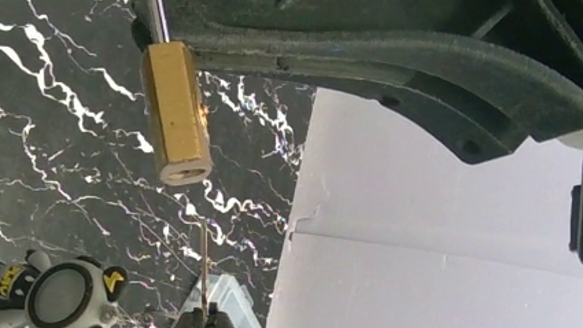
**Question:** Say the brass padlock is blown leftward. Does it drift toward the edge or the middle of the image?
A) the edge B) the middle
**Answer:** A

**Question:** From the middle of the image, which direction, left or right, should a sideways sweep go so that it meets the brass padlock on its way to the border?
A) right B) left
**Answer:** B

